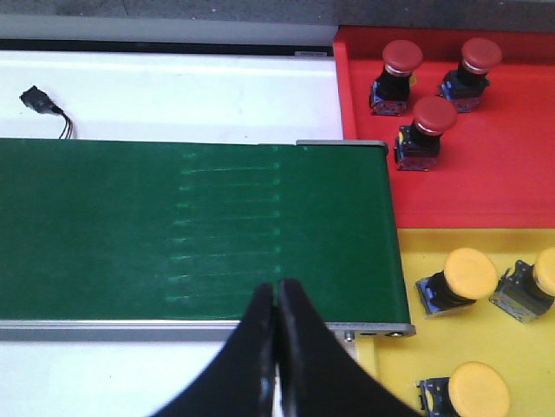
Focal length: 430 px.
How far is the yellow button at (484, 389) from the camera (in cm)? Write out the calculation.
True span ≈ 3.7 cm
Opposite edges: (448, 389), (507, 389)
Apparent span = 507 − 448 = 59 px
Depth = focal length × true span ÷ apparent span = 430 × 3.7 ÷ 59 = 27.0 cm
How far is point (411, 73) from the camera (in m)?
0.42
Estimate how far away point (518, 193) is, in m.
0.42
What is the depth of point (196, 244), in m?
0.32
